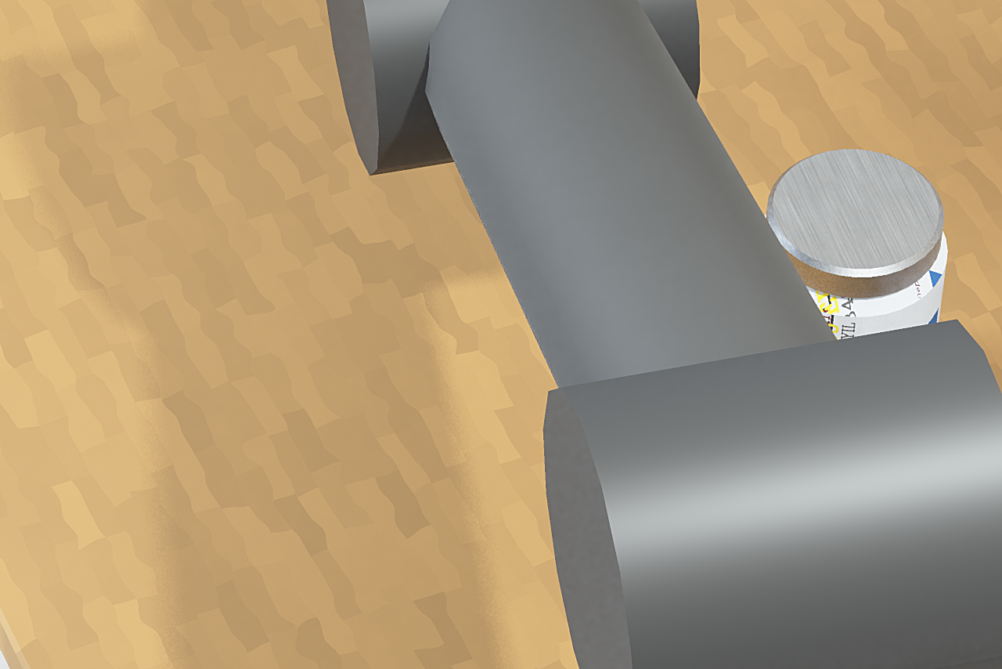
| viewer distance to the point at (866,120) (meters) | 1.55 |
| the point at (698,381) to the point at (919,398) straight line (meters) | 0.06 |
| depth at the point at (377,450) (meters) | 1.44 |
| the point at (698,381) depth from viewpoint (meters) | 0.98 |
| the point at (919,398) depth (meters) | 0.97 |
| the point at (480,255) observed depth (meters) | 1.50 |
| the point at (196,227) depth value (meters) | 1.51 |
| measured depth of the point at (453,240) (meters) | 1.51 |
